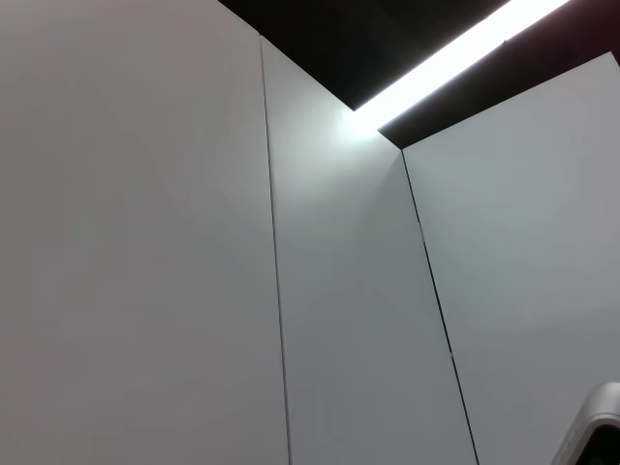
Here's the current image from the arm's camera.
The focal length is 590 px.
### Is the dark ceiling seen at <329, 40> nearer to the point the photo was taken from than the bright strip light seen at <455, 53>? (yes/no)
No

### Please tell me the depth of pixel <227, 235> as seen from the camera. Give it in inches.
It's 25.0in away.

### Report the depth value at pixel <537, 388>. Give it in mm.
About 850mm from the camera.

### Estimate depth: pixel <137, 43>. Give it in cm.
Around 66.2cm.

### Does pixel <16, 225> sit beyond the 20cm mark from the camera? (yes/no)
Yes

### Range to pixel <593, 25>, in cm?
About 268.2cm.

